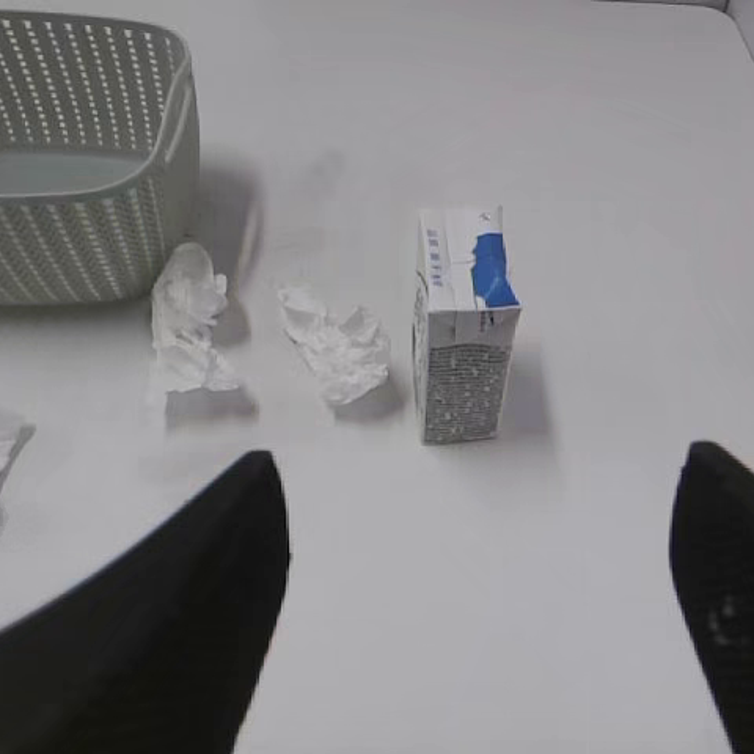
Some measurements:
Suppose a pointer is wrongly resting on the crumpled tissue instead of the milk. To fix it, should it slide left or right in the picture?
right
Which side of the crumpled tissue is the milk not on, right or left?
left
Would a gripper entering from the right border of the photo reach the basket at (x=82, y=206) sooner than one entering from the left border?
no
